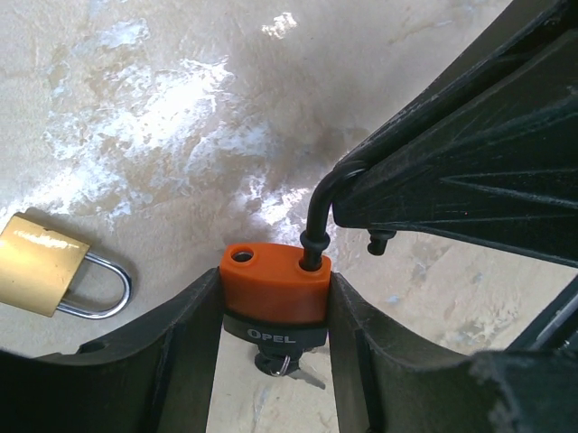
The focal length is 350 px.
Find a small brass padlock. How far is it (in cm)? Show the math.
Pixel: (41, 259)
Edges: (42, 314), (77, 240)
Size in the image = sqrt((77 - 42)^2 + (314 - 240)^2) = 82 px
Real size: about 3.6 cm
Distance from the camera = focal length * real size / size in the image = 350 * 3.6 / 82 = 15.4 cm
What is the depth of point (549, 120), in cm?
7.2
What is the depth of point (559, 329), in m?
0.284
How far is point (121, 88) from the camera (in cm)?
15.5
